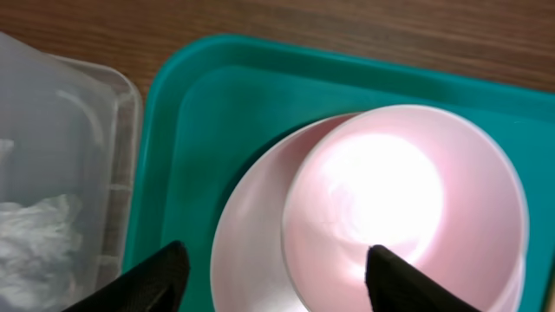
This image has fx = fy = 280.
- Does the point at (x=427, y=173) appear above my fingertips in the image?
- yes
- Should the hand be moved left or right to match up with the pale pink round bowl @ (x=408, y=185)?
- right
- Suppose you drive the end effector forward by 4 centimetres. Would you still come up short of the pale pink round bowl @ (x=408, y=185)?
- yes
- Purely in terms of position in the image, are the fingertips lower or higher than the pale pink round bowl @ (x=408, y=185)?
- lower
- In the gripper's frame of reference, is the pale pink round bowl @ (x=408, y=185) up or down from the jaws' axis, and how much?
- down 2.5 centimetres
